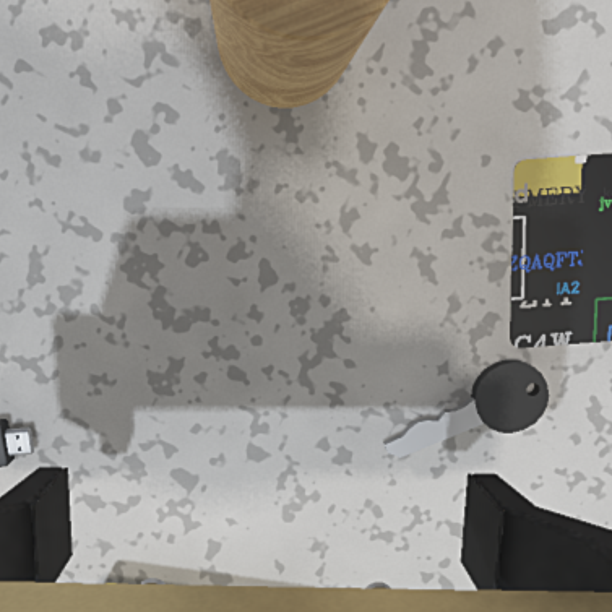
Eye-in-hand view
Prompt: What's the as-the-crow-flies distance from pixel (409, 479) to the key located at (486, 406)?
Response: 3.3 cm.

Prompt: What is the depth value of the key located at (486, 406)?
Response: 18.0 cm.

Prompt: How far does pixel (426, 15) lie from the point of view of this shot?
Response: 16.7 cm.

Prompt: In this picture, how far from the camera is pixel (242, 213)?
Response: 16.9 cm.

